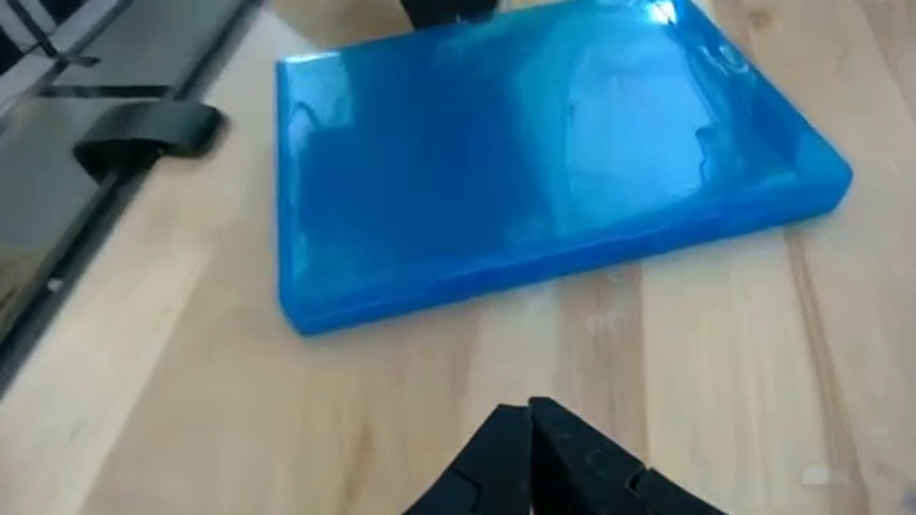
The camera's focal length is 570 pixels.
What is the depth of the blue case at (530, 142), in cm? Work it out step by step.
Actual size ≈ 17.6 cm
Edges: (277, 201), (772, 86)
Apparent size = √((772 - 277)² + (201 - 86)²) = 508 px
Depth = focal length × actual size / apparent size = 570 × 17.6 / 508 = 19.7 cm
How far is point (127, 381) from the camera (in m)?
0.163
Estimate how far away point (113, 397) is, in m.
0.160
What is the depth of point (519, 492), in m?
0.067
